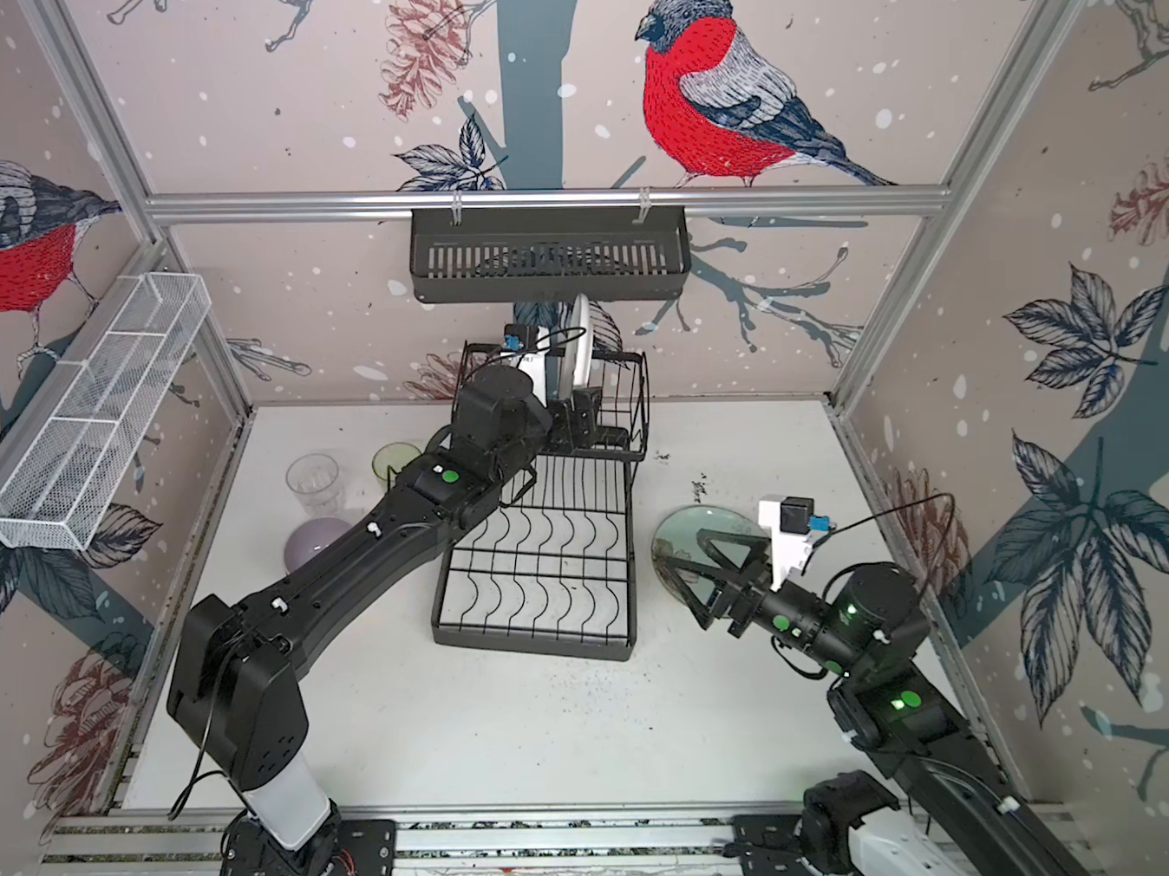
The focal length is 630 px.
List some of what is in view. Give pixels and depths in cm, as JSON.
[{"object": "clear glass tumbler", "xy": [313, 479], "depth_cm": 108.1}, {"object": "white wire mesh shelf", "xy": [68, 472], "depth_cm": 73.0}, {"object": "aluminium mounting rail", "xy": [440, 851], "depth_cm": 76.3}, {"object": "horizontal aluminium frame bar", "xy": [425, 200], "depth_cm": 93.9}]
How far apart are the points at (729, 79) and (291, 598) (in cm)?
85.7
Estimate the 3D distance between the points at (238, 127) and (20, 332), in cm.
40.5
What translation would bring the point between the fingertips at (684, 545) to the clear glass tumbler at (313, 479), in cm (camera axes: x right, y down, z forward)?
-53.2, -6.0, 37.5
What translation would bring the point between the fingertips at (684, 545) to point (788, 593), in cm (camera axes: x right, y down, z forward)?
8.4, 3.7, -7.3
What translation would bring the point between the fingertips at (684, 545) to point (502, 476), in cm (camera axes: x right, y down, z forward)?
-20.3, -7.9, -8.0
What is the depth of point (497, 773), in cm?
81.0
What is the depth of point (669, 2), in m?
0.792
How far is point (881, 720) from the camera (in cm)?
54.4
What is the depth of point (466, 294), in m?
0.932
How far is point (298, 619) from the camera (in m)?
0.464
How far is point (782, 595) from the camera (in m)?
0.632
